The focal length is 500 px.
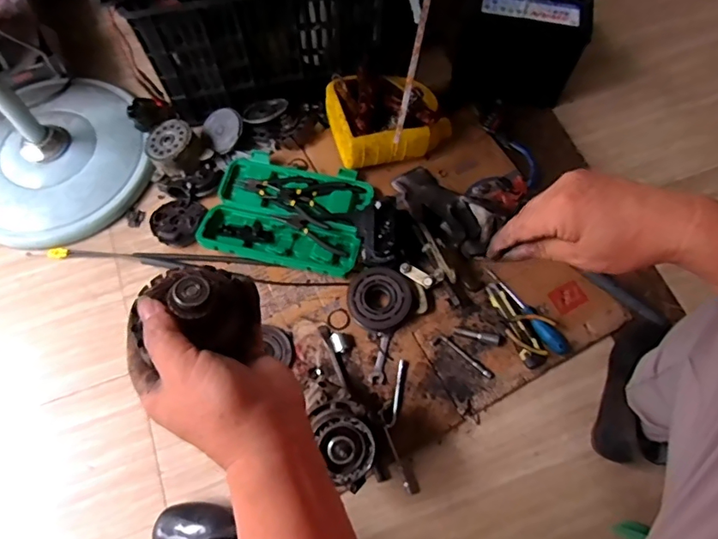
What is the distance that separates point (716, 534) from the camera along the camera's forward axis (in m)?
0.41

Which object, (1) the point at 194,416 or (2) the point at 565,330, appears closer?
(1) the point at 194,416

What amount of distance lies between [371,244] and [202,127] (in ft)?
1.54

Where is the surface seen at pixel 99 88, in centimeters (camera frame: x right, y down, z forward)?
(-57.0, -39.6, 109.9)

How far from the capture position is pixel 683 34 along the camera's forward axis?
4.313ft

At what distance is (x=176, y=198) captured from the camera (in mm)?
998

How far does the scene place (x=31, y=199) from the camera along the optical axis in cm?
97.8

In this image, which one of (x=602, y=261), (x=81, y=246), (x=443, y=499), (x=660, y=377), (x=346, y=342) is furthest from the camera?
(x=81, y=246)

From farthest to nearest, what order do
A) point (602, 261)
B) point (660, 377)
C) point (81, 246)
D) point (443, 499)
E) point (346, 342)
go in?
point (81, 246), point (346, 342), point (443, 499), point (660, 377), point (602, 261)

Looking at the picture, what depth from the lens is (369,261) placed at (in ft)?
2.98

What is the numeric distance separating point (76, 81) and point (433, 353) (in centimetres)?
96.6

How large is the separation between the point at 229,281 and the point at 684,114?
1209 mm

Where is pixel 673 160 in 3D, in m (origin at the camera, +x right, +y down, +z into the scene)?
(0.692, -0.240, 1.098)

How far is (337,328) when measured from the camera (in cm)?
89.0

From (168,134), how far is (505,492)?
89.6 cm

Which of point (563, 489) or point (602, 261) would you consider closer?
point (602, 261)

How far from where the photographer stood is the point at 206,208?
0.99 meters

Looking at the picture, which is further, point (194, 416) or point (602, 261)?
point (602, 261)

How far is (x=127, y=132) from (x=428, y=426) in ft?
2.69

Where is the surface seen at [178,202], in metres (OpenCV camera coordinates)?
(-0.356, -0.133, 0.990)

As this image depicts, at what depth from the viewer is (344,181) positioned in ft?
3.27

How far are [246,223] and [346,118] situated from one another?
277 millimetres

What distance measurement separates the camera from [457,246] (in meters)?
0.94
